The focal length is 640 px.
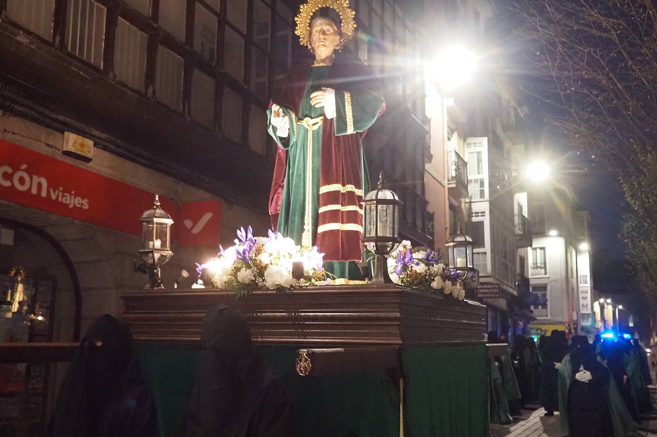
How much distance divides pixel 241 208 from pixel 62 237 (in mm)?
3948

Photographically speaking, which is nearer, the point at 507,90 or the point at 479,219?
the point at 479,219

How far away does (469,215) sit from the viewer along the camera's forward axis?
30608 mm

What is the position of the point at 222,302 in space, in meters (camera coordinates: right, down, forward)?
(-0.75, 0.59, 4.49)

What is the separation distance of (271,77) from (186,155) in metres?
3.52

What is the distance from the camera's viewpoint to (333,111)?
17.6ft

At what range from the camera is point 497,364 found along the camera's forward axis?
1493cm

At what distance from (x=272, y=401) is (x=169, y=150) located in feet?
25.2

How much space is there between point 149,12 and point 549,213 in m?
49.2

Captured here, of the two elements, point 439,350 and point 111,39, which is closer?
point 439,350

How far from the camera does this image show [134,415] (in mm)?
3671

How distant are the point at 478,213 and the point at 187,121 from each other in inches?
910

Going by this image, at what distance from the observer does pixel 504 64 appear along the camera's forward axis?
125 ft

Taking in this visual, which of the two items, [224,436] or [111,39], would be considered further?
[111,39]

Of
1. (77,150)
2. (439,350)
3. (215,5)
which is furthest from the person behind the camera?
(215,5)

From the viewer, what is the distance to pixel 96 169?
9.11m

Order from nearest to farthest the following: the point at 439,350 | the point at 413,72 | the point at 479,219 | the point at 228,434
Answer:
the point at 228,434, the point at 439,350, the point at 413,72, the point at 479,219

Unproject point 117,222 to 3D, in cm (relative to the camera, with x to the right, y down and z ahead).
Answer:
(-298, 6, 900)

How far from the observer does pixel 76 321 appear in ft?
31.2

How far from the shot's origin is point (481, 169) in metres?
32.4

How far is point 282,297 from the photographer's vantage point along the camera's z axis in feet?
14.0

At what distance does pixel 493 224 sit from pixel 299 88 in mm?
28179

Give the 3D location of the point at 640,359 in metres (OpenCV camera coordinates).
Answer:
(8.34, 3.79, 17.50)
